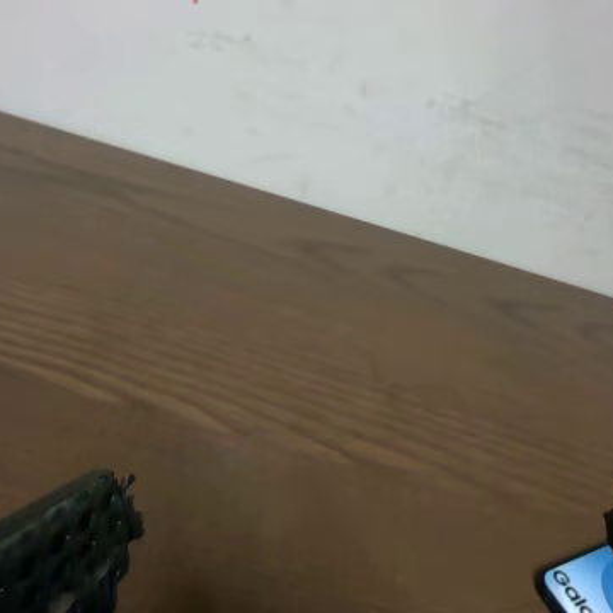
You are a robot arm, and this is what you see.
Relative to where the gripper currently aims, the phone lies 112 mm right and 186 mm down.
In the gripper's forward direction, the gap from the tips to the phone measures 124 mm.
